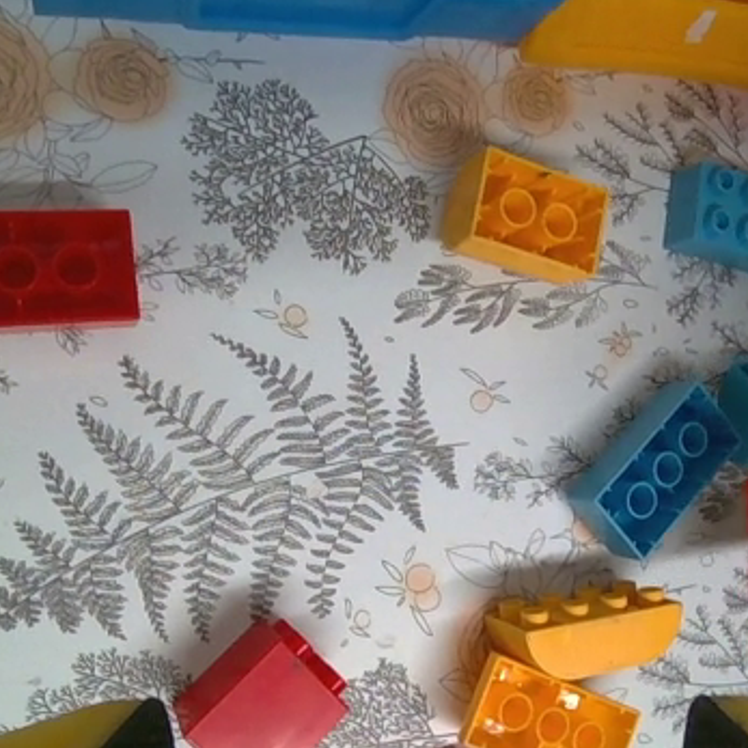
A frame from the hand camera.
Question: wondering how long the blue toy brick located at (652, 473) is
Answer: 2.6 inches

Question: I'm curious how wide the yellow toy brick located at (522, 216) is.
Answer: 1.4 inches

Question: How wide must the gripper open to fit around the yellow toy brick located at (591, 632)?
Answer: 1.1 inches

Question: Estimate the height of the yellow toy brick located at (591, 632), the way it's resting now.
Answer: 1.3 inches

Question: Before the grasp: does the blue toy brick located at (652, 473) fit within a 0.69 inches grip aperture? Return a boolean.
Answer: false

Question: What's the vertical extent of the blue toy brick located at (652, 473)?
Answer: 1.0 inches

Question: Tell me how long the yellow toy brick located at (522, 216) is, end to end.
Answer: 2.2 inches

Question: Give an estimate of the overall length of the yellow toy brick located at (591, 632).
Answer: 2.6 inches

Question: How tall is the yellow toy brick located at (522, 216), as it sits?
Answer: 1.3 inches

